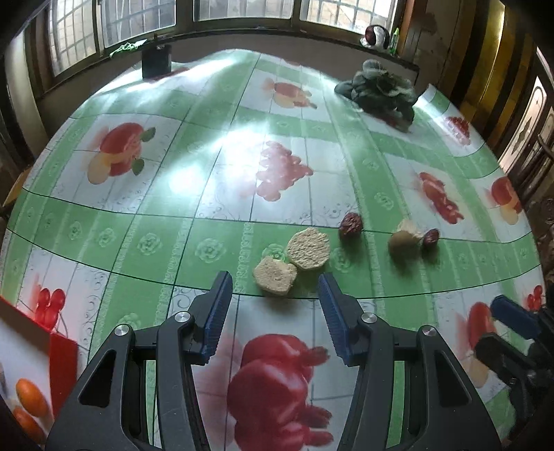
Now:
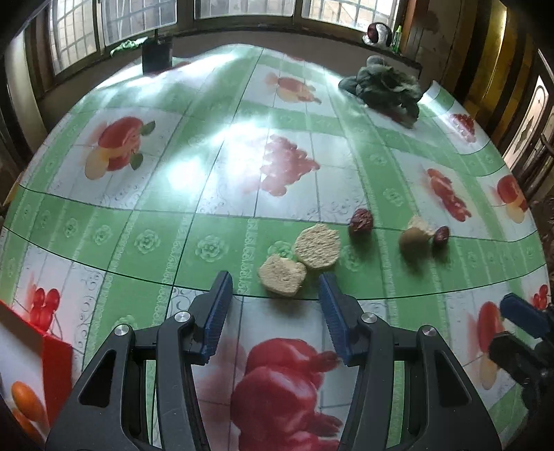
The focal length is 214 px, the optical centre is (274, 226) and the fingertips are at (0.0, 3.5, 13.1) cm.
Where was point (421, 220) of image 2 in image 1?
[410, 223]
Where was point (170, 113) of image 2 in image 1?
[170, 119]
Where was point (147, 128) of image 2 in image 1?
[147, 134]
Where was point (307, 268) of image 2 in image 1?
[298, 269]
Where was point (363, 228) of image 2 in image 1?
[352, 231]
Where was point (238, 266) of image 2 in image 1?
[235, 267]
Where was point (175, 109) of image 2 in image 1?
[174, 115]
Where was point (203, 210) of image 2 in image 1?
[202, 214]
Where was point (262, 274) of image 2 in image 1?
[256, 275]
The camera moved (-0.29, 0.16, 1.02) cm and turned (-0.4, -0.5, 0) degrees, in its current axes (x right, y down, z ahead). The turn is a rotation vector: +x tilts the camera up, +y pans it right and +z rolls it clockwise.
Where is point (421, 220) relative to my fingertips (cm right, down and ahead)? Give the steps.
Match in image 1: (410, 223)
Lens distortion: too large to triangulate
Depth by eye ~ 15.2 cm
Right of the camera ~ 12.6 cm
Down from the camera ~ -0.6 cm
Offset = (right, down, depth) - fingertips = (12.6, -0.6, 15.2) - (0.0, 3.5, 13.1) = (12.6, -4.1, 2.1) cm
If I closed now, would that point be between the fingertips? no
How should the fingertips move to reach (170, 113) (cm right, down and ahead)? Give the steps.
Match in image 1: (170, 119)
Lens distortion: too large to triangulate
Depth by eye ~ 21.1 cm
Right of the camera ~ -12.6 cm
Down from the camera ~ -13.8 cm
Offset = (right, down, depth) - fingertips = (-12.6, -13.8, 21.1) - (0.0, 3.5, 13.1) = (-12.6, -17.3, 8.0) cm
If I closed now, would that point be between the fingertips? no
